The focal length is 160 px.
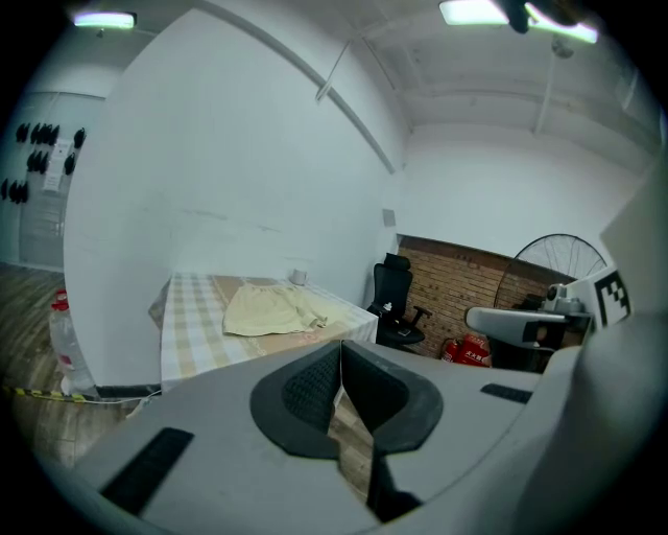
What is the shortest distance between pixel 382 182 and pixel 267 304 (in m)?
1.683

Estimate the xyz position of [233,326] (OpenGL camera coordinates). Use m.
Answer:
(-0.279, -0.164, -0.364)

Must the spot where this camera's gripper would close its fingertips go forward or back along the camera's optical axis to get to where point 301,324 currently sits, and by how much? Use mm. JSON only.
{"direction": "forward", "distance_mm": 367}

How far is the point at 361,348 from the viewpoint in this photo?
95 millimetres

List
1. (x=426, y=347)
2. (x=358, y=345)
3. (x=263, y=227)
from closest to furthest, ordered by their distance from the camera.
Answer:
(x=358, y=345), (x=263, y=227), (x=426, y=347)

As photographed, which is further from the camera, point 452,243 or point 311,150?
point 452,243

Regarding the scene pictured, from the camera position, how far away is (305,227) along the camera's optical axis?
1020 mm

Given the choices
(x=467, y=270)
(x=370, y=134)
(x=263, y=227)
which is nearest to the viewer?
(x=263, y=227)

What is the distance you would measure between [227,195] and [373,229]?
140.7 cm

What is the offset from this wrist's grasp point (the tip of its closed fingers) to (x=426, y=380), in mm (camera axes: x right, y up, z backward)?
(30, 5, 58)

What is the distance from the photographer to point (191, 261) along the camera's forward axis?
0.573 meters

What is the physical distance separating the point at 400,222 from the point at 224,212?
5.654 ft

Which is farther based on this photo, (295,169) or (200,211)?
(295,169)

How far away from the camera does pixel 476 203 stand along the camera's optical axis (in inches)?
49.24

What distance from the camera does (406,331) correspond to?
4.577 feet

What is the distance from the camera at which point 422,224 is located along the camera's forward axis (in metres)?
1.603

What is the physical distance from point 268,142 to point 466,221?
1824 millimetres

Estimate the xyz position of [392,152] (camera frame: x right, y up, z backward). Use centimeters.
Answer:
(63.8, 129.8, -150.7)

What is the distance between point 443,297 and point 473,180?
4.430 ft

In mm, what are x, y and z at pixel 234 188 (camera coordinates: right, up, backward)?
(-496, 375, -638)

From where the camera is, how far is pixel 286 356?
0.082m

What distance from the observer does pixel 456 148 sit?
53.19 inches

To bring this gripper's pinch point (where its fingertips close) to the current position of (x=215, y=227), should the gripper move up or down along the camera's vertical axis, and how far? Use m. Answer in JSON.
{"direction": "up", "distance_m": 0.236}

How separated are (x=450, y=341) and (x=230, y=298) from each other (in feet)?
6.712

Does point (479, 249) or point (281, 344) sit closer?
point (281, 344)

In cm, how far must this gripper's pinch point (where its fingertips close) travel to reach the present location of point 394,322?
163.8

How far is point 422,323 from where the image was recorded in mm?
1667
